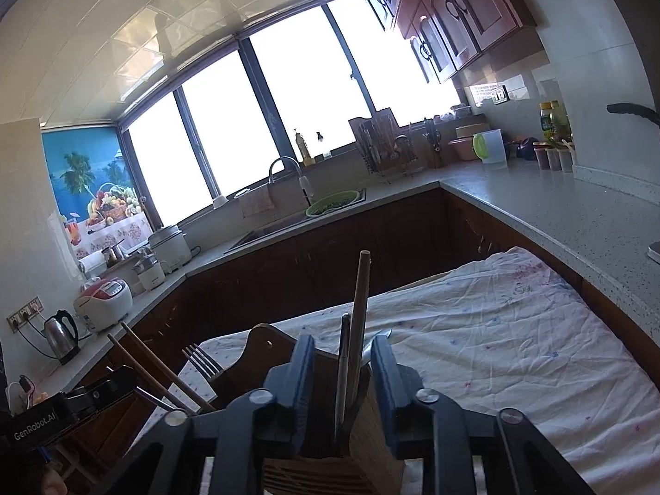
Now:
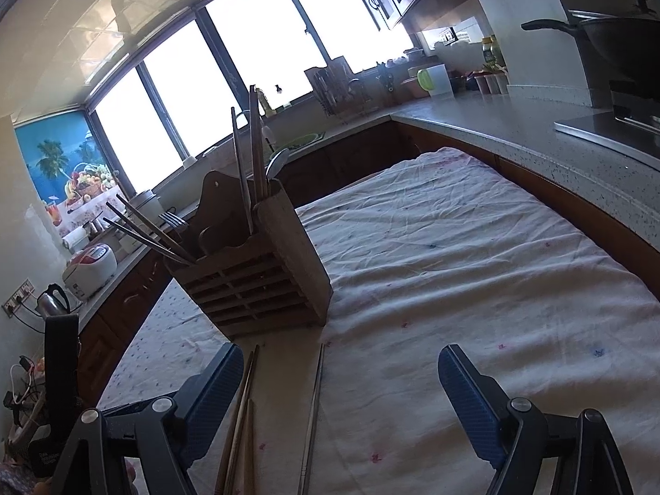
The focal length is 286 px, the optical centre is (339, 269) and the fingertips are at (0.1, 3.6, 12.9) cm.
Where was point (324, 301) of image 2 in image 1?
[397, 485]
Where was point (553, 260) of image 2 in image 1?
[639, 448]
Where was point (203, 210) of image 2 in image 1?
[249, 364]
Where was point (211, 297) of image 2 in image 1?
[261, 474]
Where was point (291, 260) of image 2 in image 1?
[375, 471]
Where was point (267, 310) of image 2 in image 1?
out of view
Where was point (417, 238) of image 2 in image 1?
[505, 403]
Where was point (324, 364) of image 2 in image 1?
out of view
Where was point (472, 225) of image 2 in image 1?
[566, 391]
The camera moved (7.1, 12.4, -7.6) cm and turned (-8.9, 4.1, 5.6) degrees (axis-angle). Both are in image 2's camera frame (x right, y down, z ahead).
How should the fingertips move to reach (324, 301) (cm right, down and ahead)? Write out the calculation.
Same point in image 1: (397, 485)
Lens distortion: too large to triangulate
Estimated depth ≈ 30.6 cm
Right of the camera = (x - centre x) × depth / focal length = (324 - 339) × 30.6 / 286 = -1.6 cm
Down from the camera = (y - centre y) × depth / focal length = (301 - 269) × 30.6 / 286 = 3.4 cm
From the fingertips = (right, down, depth) - fingertips = (-1.6, 3.4, 30.6) - (0.1, 3.6, 12.9) = (-1.7, -0.2, 17.7) cm
Would closing now pinch that exact spot? no
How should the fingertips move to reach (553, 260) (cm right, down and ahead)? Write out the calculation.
Same point in image 1: (639, 448)
Lens distortion: too large to triangulate
Estimated depth ≈ 21.1 cm
Right of the camera ≈ 20.0 cm
Down from the camera ≈ -0.8 cm
From the fingertips = (right, down, depth) - fingertips = (20.0, -0.8, 21.1) - (0.1, 3.6, 12.9) = (19.9, -4.4, 8.2) cm
Would closing now pinch that exact spot? no
